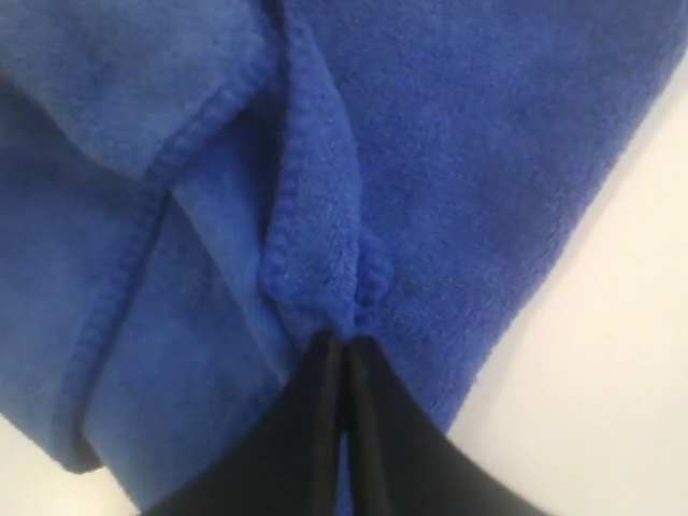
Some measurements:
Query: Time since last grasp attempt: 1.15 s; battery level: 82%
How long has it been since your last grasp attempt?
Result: It has been 1.15 seconds since my last grasp attempt.
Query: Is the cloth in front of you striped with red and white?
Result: No, it's plain blue.
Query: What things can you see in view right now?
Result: I can see a crumpled cloth on a white surface, with my dark gripper fingers at the bottom edge.
Query: From this vantage point, how far off is pixel (x=153, y=102)?
Result: about 13.5cm
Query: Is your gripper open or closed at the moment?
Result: It looks closed, or nearly so.
Query: Looking at this photo, what's the depth of pixel (x=146, y=441)?
Result: about 14.8cm
Query: What is the distance between the camera and the blue towel at pixel (x=452, y=140)?
Result: about 14.4cm
